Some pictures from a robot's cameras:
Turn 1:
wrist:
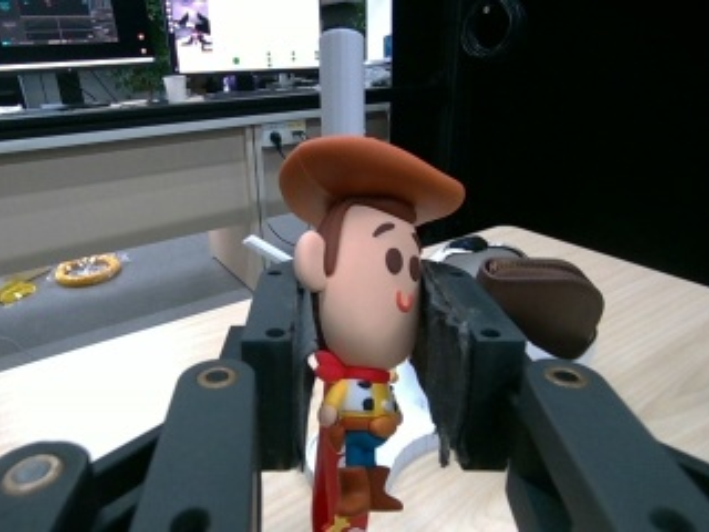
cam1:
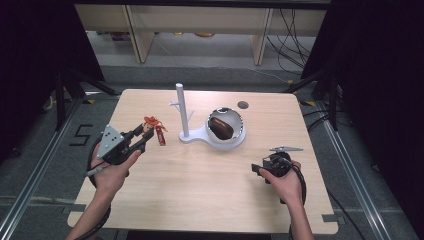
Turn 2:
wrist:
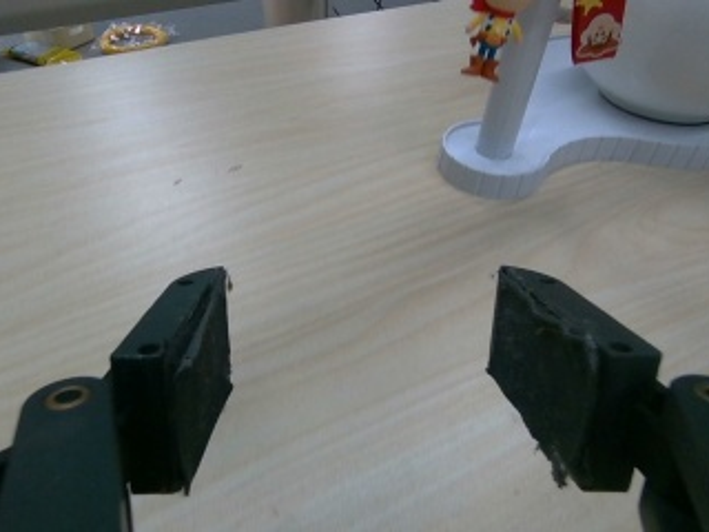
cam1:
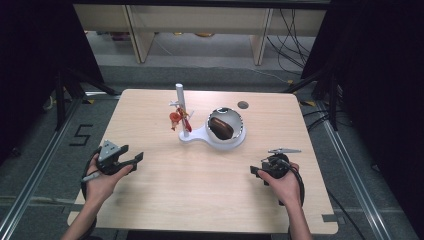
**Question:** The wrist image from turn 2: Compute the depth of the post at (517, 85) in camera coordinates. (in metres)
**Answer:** About 0.24 m.

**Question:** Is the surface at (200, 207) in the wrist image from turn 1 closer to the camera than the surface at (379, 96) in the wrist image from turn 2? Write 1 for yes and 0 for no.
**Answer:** 0

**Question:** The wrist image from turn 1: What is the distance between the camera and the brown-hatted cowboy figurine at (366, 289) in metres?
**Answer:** About 0.09 m.

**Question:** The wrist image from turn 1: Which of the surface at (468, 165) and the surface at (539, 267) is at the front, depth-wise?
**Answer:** The surface at (539, 267).

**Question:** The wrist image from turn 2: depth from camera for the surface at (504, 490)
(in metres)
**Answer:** About 0.16 m.

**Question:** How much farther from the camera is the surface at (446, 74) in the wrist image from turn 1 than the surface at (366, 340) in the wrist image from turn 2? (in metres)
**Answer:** 1.24 m.

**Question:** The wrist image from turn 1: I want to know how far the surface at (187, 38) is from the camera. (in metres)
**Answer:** About 1.63 m.

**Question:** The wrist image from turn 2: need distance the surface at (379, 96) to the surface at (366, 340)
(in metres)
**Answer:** About 0.21 m.

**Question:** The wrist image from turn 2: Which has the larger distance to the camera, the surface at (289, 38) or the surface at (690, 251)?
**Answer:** The surface at (289, 38).

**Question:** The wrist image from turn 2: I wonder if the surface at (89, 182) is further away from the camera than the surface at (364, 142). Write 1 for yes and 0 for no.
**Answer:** 0

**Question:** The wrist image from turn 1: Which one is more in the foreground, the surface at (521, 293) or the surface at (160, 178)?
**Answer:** The surface at (521, 293).

